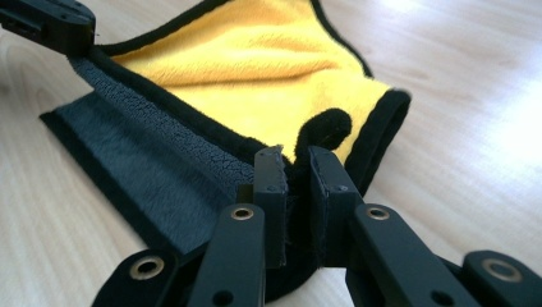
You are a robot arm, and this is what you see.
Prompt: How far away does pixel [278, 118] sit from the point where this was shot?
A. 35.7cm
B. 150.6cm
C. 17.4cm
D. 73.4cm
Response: C.

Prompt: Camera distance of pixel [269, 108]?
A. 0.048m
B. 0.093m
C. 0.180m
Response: C.

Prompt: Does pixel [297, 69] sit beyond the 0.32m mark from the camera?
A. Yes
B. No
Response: B.

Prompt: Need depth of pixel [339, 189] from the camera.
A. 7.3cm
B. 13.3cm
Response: A.

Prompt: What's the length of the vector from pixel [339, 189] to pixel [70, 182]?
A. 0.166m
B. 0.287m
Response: A.

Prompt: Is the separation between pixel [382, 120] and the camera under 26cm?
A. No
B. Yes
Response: B.

